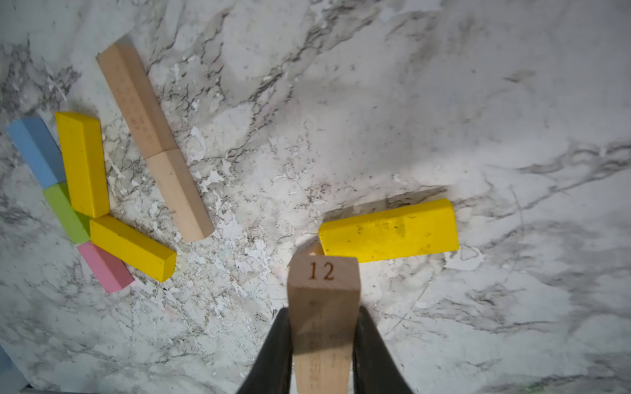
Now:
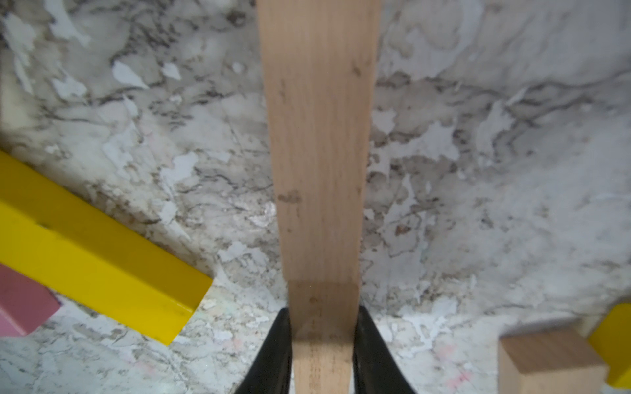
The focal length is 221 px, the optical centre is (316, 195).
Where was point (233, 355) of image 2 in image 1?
[197, 295]
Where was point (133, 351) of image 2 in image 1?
[162, 302]
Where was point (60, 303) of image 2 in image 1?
[133, 279]
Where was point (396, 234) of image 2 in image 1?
[223, 214]
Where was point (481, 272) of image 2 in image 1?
[261, 222]
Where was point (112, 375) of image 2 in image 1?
[158, 321]
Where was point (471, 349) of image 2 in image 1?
[287, 267]
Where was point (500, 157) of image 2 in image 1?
[235, 175]
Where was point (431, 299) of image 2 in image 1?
[252, 241]
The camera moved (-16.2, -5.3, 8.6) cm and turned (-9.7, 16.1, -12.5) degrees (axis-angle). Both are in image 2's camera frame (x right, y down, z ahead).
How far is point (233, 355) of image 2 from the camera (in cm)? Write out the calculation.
Match in image 1: (197, 295)
Lens distortion: small, but non-square pixels can throw off triangulation
Depth ≈ 11.8 cm
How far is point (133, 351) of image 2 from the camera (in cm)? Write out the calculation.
Match in image 1: (162, 302)
Lens distortion: small, but non-square pixels can throw off triangulation
Depth ≈ 12.3 cm
